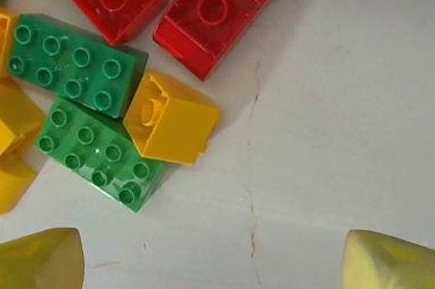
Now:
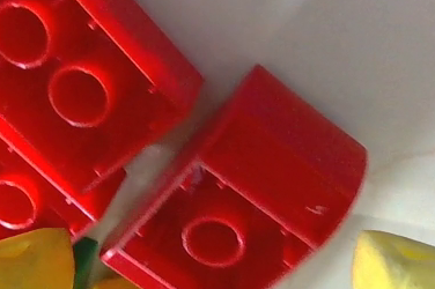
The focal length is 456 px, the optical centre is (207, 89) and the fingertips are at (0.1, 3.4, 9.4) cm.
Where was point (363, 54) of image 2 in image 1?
out of view
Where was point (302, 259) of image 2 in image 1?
[254, 11]
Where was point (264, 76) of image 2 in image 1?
out of view
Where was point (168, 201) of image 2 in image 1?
out of view
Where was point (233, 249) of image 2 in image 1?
[222, 13]
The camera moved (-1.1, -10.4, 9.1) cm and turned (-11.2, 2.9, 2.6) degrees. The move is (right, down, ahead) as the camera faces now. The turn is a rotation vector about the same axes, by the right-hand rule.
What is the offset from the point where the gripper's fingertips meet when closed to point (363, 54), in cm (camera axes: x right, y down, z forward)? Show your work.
Match in image 1: out of view, so can't triangulate
Depth: about 9.7 cm
Right of the camera = (x - centre x) * depth / focal length = (363 - 207) * 9.7 / 456 = 3.3 cm
Down from the camera = (y - centre y) * depth / focal length = (54 - 89) * 9.7 / 456 = -0.7 cm
From the fingertips = (right, down, depth) - fingertips = (3.3, -0.7, 9.7) - (0.1, 3.4, 9.4) = (3.2, -4.1, 0.3) cm
Between the fingers? no
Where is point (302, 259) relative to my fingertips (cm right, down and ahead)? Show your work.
Match in image 1: (254, 11)
Lens distortion: small
Corrected for the turn = (254, 11) rotated by (11.2, -2.9, -2.6) degrees = (227, -86)
Shift in y = -86 - 259 = -345 px
Pixels from centre = -86 - 89 = -175 px
Depth = (focal length * move down - pixels from centre * move ahead) / shift = (456 * (-10.4) - (-175) * 9.1) / (-345) = (-4742.4 - (-1592.5)) / (-345) = -3149.9 / (-345) = 9.1 cm
Right of the camera = (x - centre x) * depth / focal length = (302 - 207) * 9.1 / 456 = 1.9 cm
Down from the camera = (y - centre y) * depth / focal length = (259 - 89) * 9.1 / 456 = 3.4 cm
From the fingertips = (right, down, depth) - fingertips = (1.9, 3.4, 9.1) - (0.1, 3.4, 9.4) = (1.8, 0.0, -0.3) cm
Between the fingers? yes
